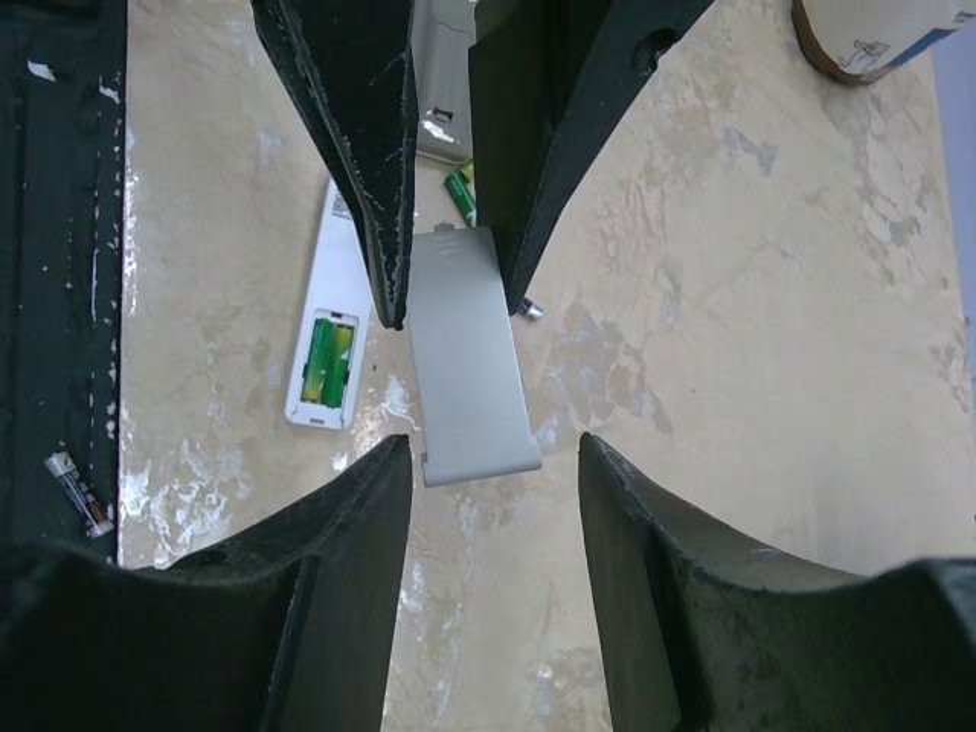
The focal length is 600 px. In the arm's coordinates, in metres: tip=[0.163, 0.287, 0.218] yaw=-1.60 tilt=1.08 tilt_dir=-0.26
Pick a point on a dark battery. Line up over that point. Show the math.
Dark battery: pixel (58, 464)
Going straight down, the gripper lands at: (494, 447)
Error right in the picture ~ -0.135 m
Error up in the picture ~ -0.005 m
Picture right, in the arm's axes = (cos(yaw), sin(yaw)) = (cos(-1.60), sin(-1.60)) = (-0.029, -1.000)
Picture up, in the arm's axes = (-sin(yaw), cos(yaw)) = (1.000, -0.029)
Move = error right * picture right + error up * picture up = -0.135 * (-0.029, -1.000) + (-0.005) * (1.000, -0.029) = (-0.001, 0.135) m
New position = tip + move = (0.163, 0.287) + (-0.001, 0.135) = (0.162, 0.422) m
Distance to move = sqrt((-0.001)**2 + 0.135**2) = 0.135 m
Lined up before the move (within 0.02 m)? 0.135 >= 0.02, so no
